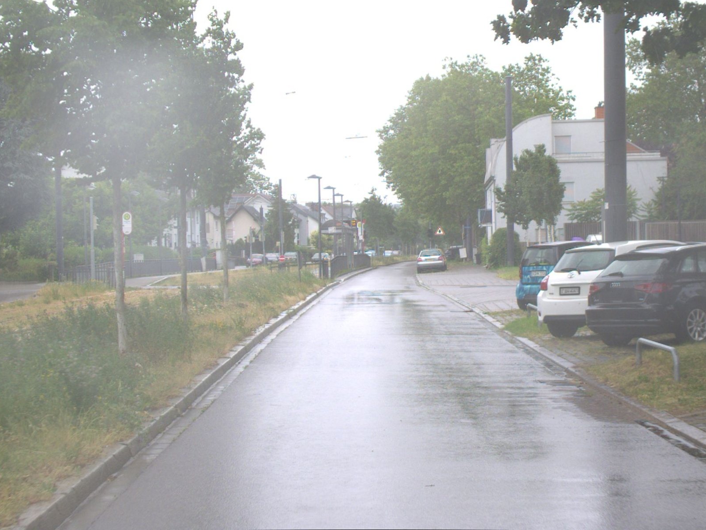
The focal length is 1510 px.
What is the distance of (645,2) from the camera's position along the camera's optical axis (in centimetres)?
1737

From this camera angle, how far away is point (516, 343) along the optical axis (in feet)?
79.2

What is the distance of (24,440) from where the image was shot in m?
10.1

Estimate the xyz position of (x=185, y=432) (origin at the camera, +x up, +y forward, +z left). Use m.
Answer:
(-1.38, 12.59, 1.40)

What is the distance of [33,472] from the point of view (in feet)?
30.5

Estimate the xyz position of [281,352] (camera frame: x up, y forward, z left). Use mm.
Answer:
(-1255, 21866, 1038)

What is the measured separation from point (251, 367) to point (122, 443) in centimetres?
890

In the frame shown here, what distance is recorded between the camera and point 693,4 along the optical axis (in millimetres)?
16555

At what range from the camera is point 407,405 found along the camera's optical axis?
15147mm

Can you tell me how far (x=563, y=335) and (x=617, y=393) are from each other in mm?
9428

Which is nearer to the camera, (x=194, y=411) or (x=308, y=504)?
(x=308, y=504)

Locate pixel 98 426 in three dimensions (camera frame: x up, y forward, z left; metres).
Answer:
(-1.16, 11.00, 1.85)

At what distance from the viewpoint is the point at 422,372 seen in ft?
62.3

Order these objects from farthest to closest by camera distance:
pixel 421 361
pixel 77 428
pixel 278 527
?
pixel 421 361 → pixel 77 428 → pixel 278 527

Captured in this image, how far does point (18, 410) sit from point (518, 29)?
12.1 m

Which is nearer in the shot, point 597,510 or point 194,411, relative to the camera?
point 597,510

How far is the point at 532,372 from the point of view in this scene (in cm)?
1872

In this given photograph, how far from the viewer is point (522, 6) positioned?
1947cm

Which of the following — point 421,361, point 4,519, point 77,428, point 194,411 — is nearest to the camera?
point 4,519

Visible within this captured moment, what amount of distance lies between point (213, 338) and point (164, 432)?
9.28 m

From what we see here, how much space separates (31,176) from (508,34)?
5885cm

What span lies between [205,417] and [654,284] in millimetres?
9180

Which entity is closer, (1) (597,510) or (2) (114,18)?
(1) (597,510)
